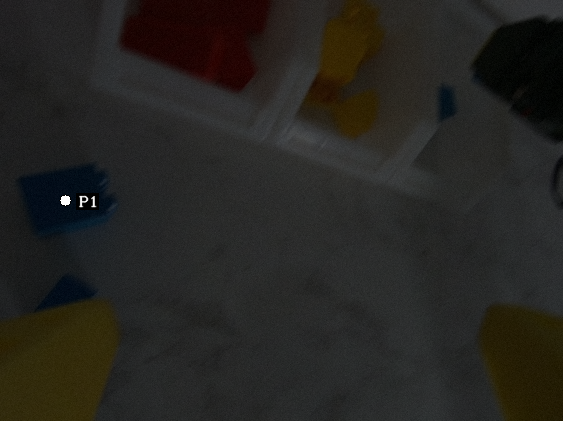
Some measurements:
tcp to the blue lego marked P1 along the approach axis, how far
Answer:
105 millimeters
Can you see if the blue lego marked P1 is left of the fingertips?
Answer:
Yes
